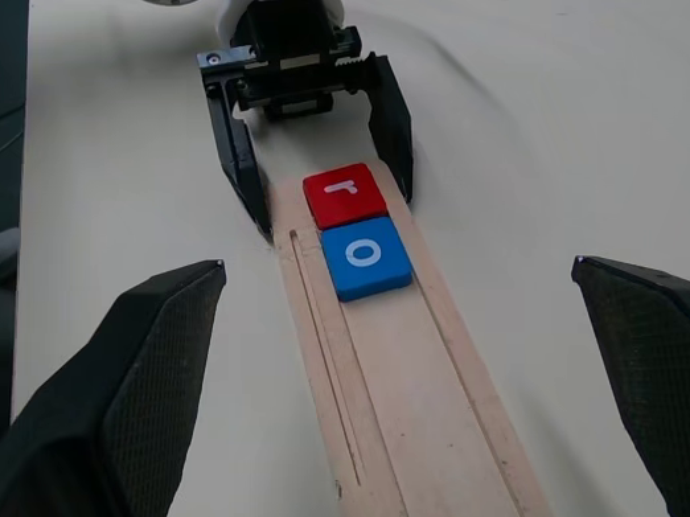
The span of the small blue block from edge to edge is 3.2 cm.
